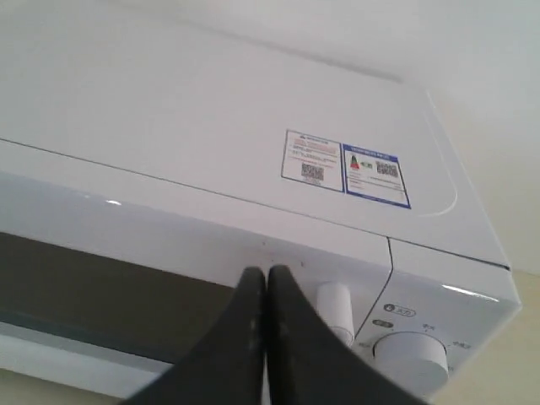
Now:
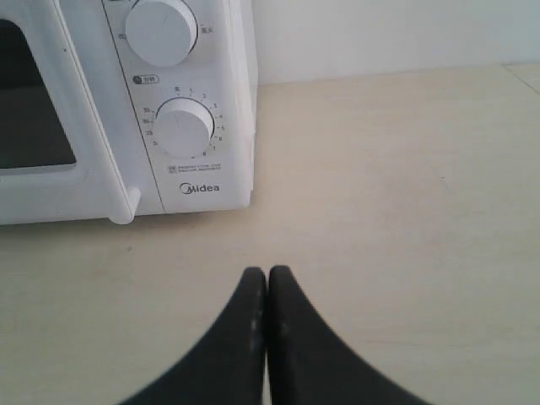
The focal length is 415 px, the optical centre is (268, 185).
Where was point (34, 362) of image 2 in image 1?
out of view
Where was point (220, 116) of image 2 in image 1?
out of view
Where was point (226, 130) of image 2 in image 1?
out of view
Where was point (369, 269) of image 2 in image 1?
out of view
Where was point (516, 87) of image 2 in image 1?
out of view
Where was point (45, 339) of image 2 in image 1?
out of view
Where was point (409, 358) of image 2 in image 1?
out of view
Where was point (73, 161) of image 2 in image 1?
hidden
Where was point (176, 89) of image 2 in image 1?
hidden
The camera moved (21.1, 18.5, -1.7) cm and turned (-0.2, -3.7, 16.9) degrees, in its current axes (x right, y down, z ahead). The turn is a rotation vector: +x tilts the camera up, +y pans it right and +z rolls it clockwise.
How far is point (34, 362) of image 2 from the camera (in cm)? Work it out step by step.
Match in image 1: out of view, so can't triangulate
Depth by eye: about 29.9 cm
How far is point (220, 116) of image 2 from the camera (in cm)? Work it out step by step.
Match in image 1: out of view, so can't triangulate
Depth by eye: about 32.8 cm
